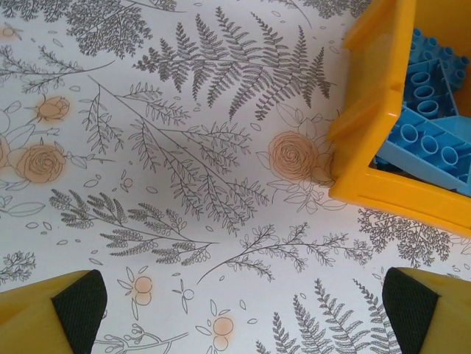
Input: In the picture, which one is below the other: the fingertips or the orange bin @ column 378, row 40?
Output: The fingertips
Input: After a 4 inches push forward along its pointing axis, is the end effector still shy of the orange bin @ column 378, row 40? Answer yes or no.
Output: Yes
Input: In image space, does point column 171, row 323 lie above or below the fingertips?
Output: Below
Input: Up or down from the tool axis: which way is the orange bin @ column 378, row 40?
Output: Up
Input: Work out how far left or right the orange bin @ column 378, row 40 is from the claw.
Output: 3.7 inches to the right
